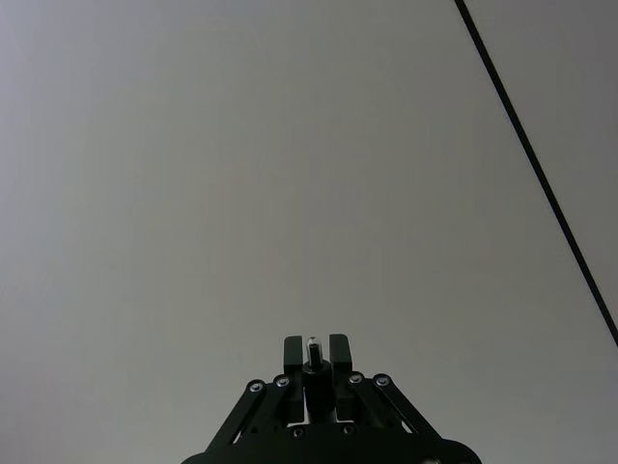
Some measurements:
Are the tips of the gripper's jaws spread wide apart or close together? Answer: Close together
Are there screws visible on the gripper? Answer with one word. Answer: Yes
Give me the depth of the point at (472,82). Use millimeters. Answer: 220
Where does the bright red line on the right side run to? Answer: The line is black, not red; it slants down to the right edge.
Give me the depth of the point at (503,362). Use millimeters. Answer: 288
